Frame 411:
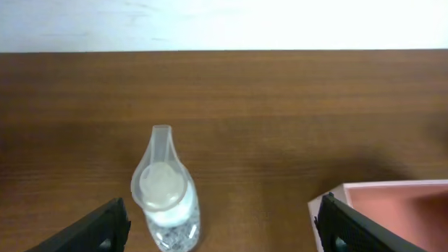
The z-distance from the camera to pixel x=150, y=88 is 15.6 in.
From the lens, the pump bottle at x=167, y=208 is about 5.9 in away.
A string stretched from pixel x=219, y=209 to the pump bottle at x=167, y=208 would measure 6.5 in.
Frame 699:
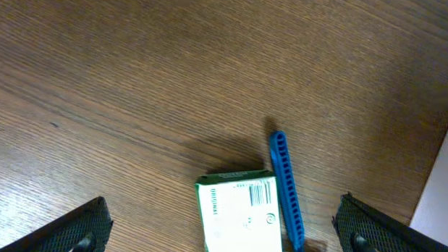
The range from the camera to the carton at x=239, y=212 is 6.1 in.
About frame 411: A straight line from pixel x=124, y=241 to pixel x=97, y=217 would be 1.0 in long.
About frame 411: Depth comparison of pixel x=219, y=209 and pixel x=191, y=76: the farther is pixel x=191, y=76.
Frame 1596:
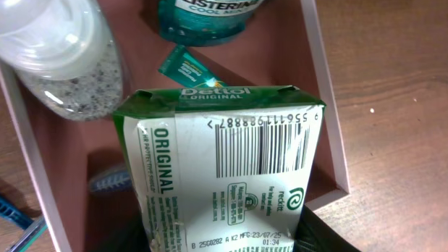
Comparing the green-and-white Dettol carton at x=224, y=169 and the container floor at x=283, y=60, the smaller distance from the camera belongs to the green-and-white Dettol carton.
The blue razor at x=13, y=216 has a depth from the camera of 7.6 in.
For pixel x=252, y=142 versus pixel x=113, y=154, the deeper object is pixel x=113, y=154.
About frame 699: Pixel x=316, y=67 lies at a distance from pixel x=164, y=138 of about 5.1 in.
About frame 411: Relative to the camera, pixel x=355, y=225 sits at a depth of 2.7 in.
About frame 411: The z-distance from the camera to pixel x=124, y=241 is 3.7 in.
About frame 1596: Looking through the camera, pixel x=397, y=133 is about 12.1 in away.
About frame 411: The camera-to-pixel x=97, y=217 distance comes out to 2.9 in.
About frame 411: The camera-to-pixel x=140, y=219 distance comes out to 11.5 in.
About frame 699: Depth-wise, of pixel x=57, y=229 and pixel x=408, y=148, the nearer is pixel x=57, y=229.
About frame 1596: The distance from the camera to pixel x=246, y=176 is 2.5 in.
